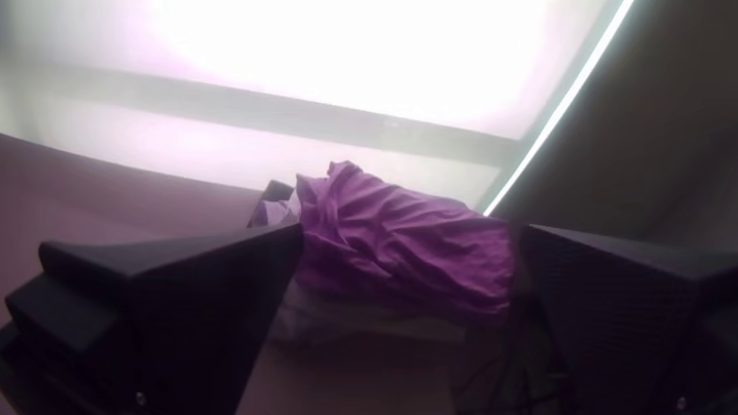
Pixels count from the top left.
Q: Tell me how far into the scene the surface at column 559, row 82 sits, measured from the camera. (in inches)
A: Estimated at 25.5 in.
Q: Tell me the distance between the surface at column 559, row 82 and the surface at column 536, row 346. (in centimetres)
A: Just about 136.9 cm.
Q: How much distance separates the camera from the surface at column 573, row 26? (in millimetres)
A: Close to 536 mm.
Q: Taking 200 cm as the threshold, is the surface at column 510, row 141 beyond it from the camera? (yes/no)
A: No
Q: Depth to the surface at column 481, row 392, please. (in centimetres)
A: About 132.5 cm.
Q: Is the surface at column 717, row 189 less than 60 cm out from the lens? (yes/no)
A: No
